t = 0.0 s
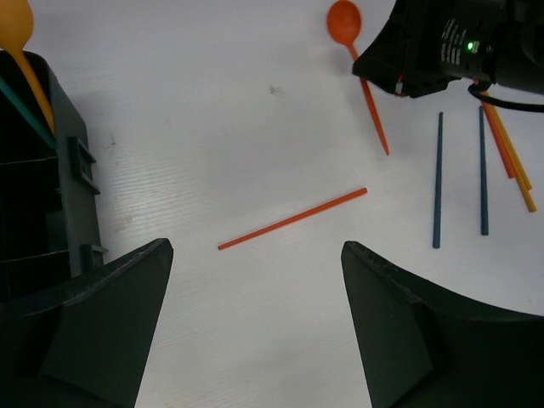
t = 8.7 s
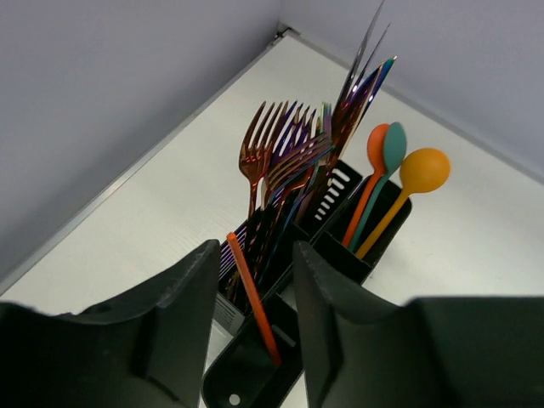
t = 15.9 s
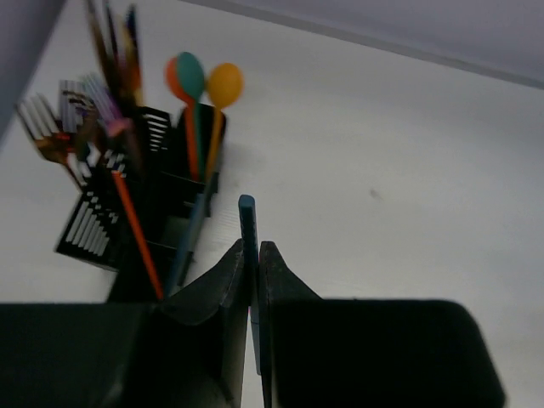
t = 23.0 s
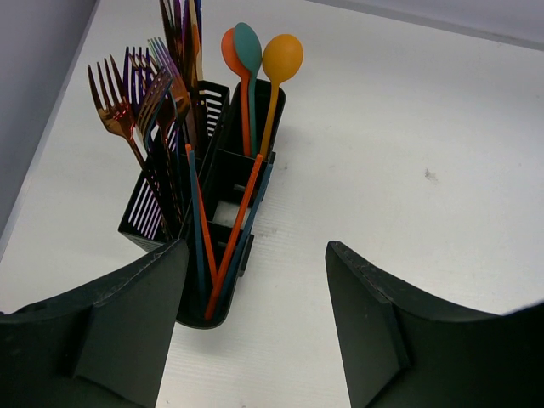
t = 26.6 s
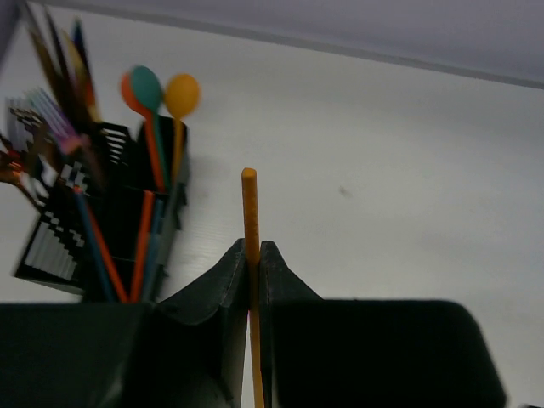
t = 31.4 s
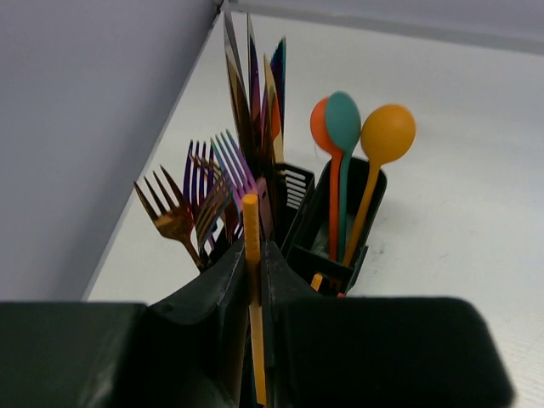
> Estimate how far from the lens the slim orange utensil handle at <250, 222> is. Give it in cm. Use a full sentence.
From the lens, the slim orange utensil handle at <250, 222> is about 10.6 centimeters away.
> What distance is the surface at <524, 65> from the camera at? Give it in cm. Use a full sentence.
From where the picture was taken, the surface at <524, 65> is about 38.1 centimeters away.
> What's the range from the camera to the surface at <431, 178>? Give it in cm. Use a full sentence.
From the lens, the surface at <431, 178> is about 35.2 centimeters away.
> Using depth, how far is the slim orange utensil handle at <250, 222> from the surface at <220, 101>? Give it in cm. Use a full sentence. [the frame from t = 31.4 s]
Between the slim orange utensil handle at <250, 222> and the surface at <220, 101>, the distance is 35.2 centimeters.
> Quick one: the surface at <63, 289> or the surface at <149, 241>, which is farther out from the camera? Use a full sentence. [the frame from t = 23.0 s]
Measured from the camera, the farther of the surface at <149, 241> and the surface at <63, 289> is the surface at <63, 289>.
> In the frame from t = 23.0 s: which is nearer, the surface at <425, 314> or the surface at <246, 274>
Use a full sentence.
Of the surface at <425, 314> and the surface at <246, 274>, the lower depth value goes to the surface at <425, 314>.
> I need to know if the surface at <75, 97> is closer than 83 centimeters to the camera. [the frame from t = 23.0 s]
Yes
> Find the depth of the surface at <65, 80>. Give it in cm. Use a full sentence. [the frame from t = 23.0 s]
The photo places the surface at <65, 80> at a depth of 43.4 centimeters.
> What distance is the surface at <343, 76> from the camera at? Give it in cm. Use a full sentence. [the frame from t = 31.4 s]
The camera depth at the surface at <343, 76> is 41.1 centimeters.
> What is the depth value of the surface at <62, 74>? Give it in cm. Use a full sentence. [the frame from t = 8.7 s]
Measured from the camera, the surface at <62, 74> is 29.0 centimeters away.
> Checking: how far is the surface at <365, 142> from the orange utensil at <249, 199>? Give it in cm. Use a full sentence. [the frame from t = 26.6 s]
Measured point to point, the surface at <365, 142> and the orange utensil at <249, 199> are 42.9 centimeters apart.
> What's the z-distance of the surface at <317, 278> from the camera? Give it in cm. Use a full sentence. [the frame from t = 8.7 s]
The photo places the surface at <317, 278> at a depth of 9.6 centimeters.
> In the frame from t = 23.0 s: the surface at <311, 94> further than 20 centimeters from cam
Yes
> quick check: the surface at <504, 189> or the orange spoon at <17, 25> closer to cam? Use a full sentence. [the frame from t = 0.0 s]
When the surface at <504, 189> and the orange spoon at <17, 25> are compared by distance to the camera, the closer is the orange spoon at <17, 25>.
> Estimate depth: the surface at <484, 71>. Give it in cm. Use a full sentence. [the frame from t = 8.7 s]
The z-distance from the camera to the surface at <484, 71> is 45.1 centimeters.
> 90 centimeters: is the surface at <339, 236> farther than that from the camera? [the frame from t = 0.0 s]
No
